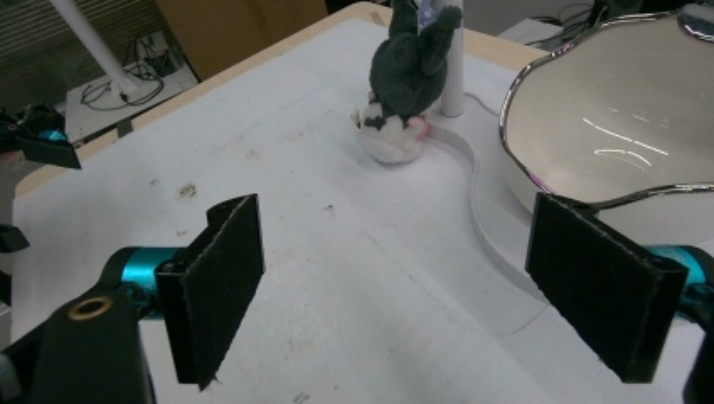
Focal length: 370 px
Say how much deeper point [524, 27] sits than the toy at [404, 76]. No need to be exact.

~112 centimeters.

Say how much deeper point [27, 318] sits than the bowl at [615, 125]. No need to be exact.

~6 centimeters.

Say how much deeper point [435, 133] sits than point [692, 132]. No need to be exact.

~12 centimeters.

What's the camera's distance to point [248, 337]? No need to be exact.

~24 centimeters.

